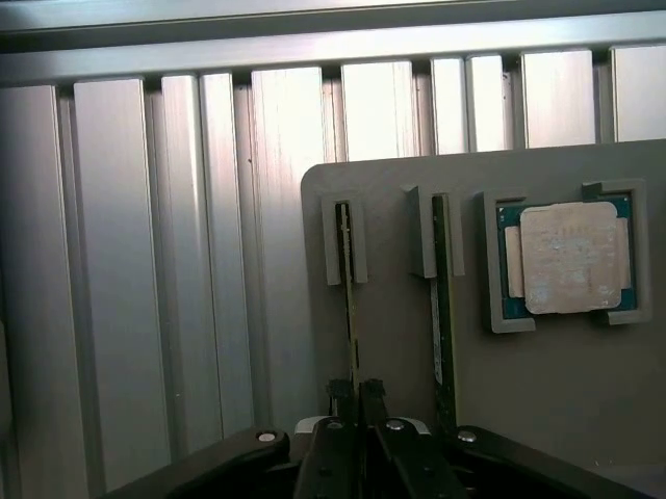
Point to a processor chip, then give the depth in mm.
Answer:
(569, 257), 159 mm

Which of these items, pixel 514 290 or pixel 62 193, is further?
pixel 62 193

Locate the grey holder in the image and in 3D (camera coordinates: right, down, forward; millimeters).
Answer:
(541,395), at (90, 61, 175)

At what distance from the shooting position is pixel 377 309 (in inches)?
6.87

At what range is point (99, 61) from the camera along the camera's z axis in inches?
7.08

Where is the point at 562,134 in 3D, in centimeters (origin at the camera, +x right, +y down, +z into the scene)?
(10.2, -5.3, 17.9)

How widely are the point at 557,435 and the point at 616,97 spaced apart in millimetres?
151

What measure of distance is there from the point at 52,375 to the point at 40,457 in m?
0.039

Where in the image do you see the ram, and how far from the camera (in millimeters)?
(349, 282), 150 millimeters

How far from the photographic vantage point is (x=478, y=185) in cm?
17.2

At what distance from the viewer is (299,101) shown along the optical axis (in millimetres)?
181

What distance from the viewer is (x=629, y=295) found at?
16.2 cm

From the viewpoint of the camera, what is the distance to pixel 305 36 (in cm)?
17.9

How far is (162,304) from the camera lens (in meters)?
0.184

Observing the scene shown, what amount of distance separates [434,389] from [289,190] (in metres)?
0.107

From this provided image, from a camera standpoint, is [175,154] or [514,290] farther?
[175,154]

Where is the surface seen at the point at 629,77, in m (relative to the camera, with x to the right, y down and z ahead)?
(0.131, -0.078, 0.179)

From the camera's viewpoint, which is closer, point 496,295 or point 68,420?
point 496,295

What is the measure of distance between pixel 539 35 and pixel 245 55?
0.428ft

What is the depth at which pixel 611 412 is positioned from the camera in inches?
6.88
